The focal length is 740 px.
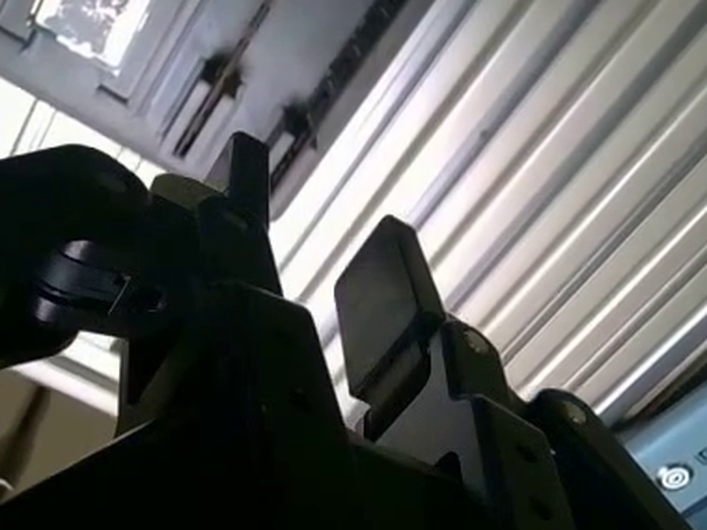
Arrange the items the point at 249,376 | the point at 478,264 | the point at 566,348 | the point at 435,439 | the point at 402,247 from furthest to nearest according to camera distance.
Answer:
the point at 566,348 > the point at 478,264 > the point at 402,247 > the point at 435,439 > the point at 249,376

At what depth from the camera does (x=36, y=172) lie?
0.10m

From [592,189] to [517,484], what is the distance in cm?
25.5

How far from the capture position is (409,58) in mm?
287

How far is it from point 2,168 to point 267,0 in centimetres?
19.0

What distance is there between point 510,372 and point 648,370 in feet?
0.22

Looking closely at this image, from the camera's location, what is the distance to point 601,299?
350mm

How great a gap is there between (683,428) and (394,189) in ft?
0.57

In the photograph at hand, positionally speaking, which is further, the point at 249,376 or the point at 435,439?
the point at 435,439

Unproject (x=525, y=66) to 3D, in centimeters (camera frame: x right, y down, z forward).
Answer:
(6.7, -7.8, 29.2)

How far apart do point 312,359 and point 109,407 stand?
0.998 ft

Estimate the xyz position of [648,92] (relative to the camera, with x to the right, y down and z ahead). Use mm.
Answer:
(117, -69, 301)

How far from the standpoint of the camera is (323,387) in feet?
0.28

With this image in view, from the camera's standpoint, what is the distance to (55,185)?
9.6cm

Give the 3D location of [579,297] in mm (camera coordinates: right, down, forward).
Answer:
(103, 15, 348)

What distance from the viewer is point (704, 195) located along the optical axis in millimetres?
326

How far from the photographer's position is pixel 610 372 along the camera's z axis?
14.65 inches

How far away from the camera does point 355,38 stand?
27.2cm

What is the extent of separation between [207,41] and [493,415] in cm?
21.1

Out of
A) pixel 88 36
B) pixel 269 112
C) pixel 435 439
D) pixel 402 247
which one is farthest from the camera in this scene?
pixel 269 112

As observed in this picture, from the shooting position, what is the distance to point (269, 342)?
3.38 inches

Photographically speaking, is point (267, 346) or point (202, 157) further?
point (202, 157)

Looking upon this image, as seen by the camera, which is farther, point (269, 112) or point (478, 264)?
point (478, 264)
